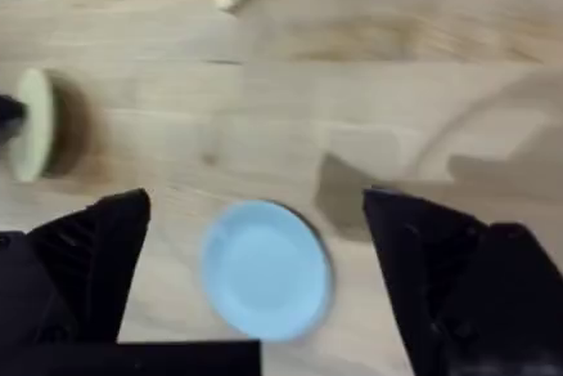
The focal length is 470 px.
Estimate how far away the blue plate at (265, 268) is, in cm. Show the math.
Actual size ~ 11.7 cm
Opposite edges: (267, 200), (267, 340)
Size in pixels = 340 - 200 = 140 px
Distance = focal length * actual size / size in pixels = 470 * 11.7 / 140 = 39.3 cm
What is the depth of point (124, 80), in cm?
45.0
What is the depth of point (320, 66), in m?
0.37
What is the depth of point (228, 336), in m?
0.42
